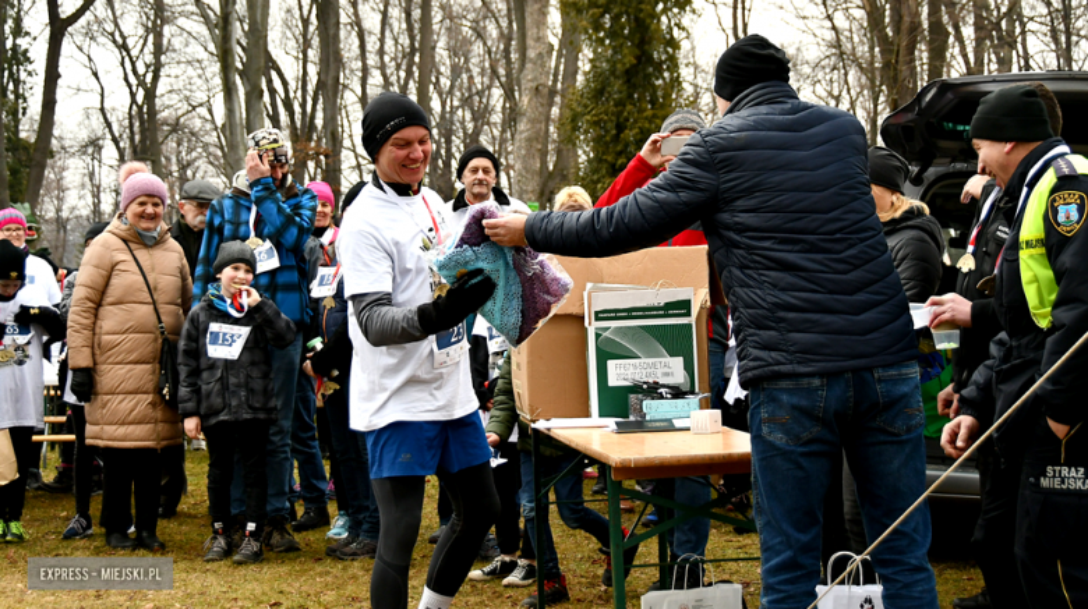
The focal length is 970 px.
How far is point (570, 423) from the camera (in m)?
3.92
